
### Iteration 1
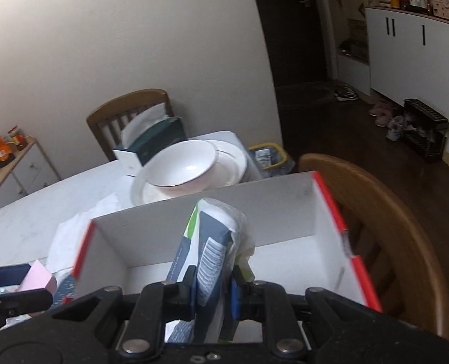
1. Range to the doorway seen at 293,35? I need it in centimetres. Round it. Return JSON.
{"value_cm": 248}
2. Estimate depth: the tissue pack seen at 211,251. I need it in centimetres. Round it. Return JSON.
{"value_cm": 12}

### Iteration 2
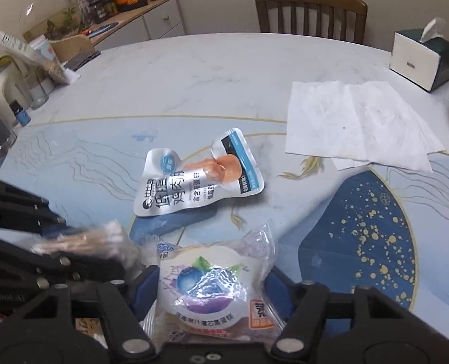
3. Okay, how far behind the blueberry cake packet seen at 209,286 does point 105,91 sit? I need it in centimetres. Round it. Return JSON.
{"value_cm": 31}
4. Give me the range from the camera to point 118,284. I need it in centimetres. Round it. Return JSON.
{"value_cm": 9}
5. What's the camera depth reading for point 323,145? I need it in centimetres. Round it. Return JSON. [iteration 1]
{"value_cm": 186}
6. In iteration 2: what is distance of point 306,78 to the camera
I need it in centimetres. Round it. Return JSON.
{"value_cm": 34}
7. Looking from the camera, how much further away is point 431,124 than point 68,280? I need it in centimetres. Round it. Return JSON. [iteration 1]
{"value_cm": 97}
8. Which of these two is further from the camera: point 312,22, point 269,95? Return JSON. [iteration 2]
{"value": "point 312,22"}
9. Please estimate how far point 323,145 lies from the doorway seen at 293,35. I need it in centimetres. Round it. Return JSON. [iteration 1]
{"value_cm": 148}
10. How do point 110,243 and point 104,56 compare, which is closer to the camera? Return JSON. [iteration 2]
{"value": "point 110,243"}
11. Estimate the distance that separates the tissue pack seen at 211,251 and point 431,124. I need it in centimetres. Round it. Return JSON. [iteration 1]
{"value_cm": 192}
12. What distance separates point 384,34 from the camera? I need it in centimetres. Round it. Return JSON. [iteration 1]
{"value_cm": 158}
